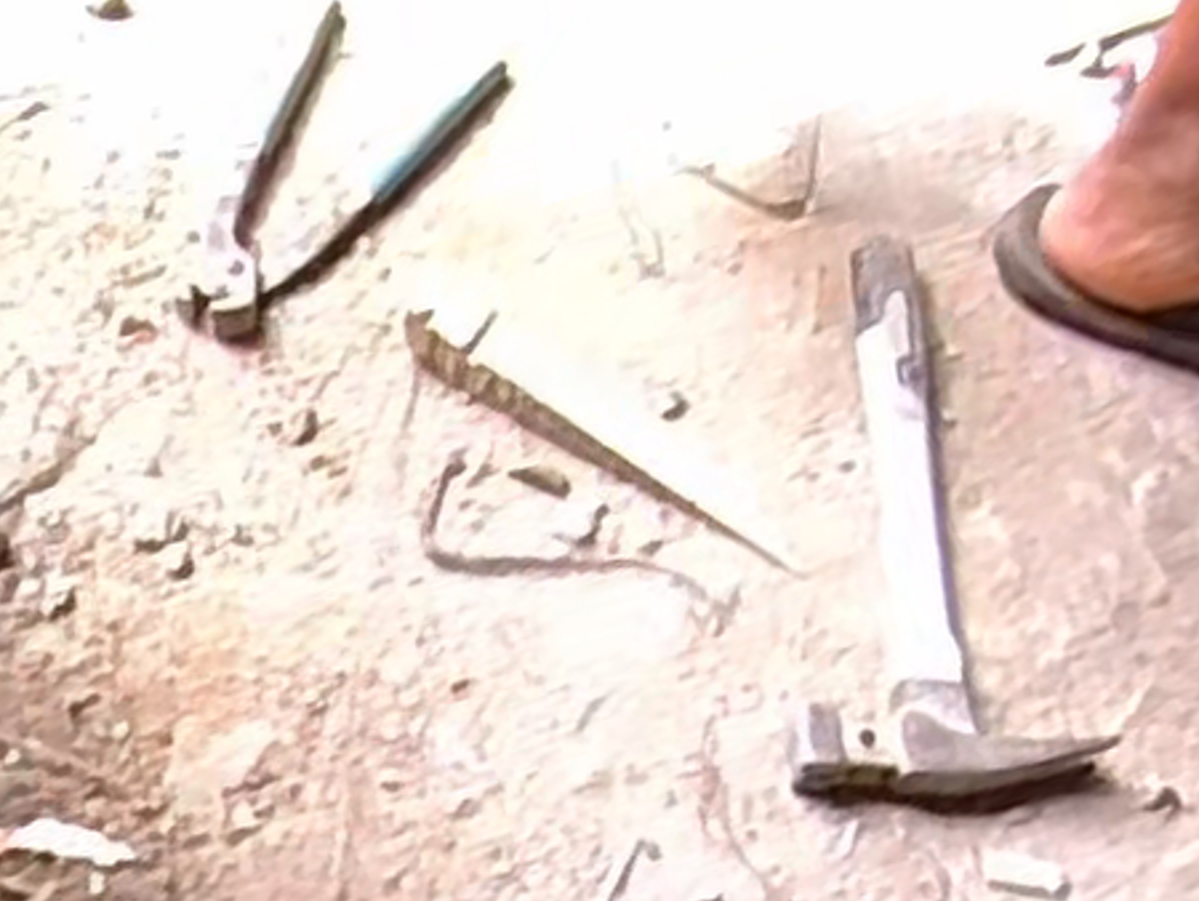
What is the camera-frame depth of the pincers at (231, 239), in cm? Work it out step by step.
Opposite edges: (343, 4), (180, 312)
Real size across the line of sight ≈ 16.8 cm
Apparent size = √((343 - 180)² + (312 - 4)²) = 348 px
Focal length ≈ 1770 px
Depth = focal length · real size / apparent size = 1770 · 16.8 / 348 = 85.4 cm
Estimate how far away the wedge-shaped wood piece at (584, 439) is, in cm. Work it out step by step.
Opposite edges: (410, 310), (792, 570)
Real size across the line of sight ≈ 20.2 cm
Apparent size = √((792 - 410)² + (570 - 310)²) = 462 px
Depth = focal length · real size / apparent size = 1770 · 20.2 / 462 = 77.4 cm
